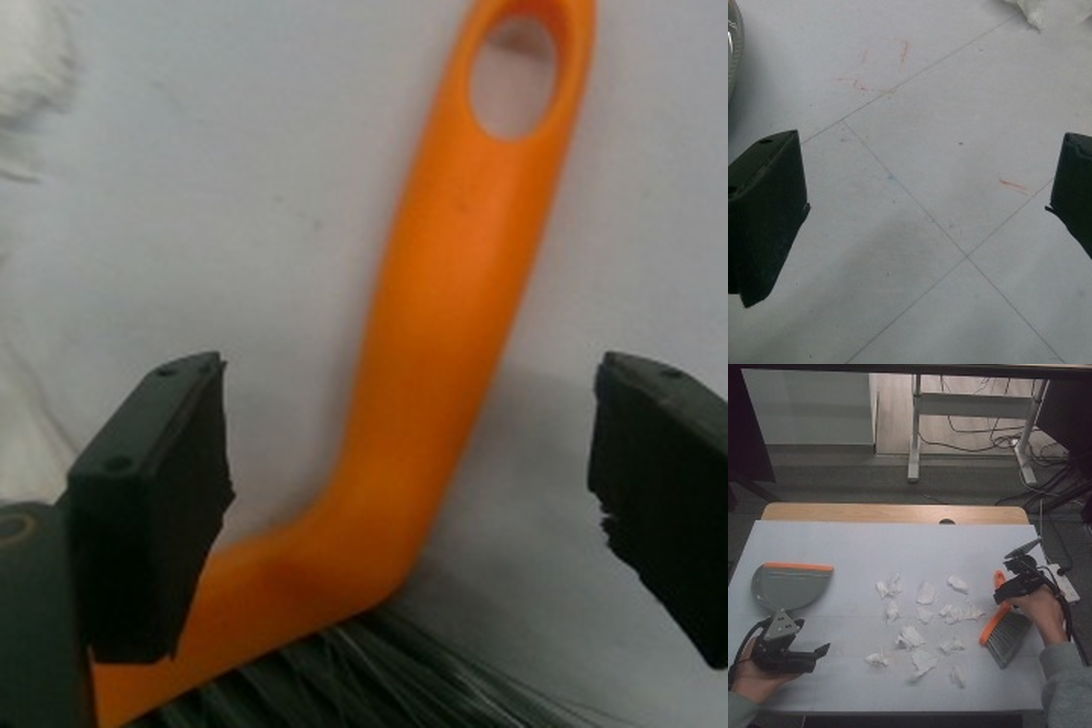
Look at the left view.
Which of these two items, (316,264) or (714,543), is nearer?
(714,543)

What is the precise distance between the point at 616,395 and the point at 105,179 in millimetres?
98

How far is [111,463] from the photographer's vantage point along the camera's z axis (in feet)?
0.229

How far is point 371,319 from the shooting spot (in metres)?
0.114

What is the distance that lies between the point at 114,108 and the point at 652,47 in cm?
9.9

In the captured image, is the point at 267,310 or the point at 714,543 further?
the point at 267,310

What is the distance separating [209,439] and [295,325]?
4.0cm

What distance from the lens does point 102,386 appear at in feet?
0.412

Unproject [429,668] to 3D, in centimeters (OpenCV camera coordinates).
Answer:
(1.2, 5.6, 12.2)

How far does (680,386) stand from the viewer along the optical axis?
8.5 centimetres

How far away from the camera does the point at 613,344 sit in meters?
0.123

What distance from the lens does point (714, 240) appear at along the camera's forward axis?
12.2 centimetres

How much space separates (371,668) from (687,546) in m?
0.065

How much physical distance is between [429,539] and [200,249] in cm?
7.0

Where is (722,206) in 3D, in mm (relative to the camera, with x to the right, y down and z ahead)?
(65, -29, 121)

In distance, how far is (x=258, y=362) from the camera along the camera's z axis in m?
0.125

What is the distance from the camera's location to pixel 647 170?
121mm

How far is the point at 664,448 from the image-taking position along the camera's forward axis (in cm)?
8.0

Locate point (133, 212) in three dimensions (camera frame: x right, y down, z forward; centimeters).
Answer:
(-4.4, -2.9, 12.4)

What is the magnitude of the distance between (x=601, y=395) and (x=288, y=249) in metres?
0.061

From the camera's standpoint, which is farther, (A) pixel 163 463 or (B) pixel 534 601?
(B) pixel 534 601
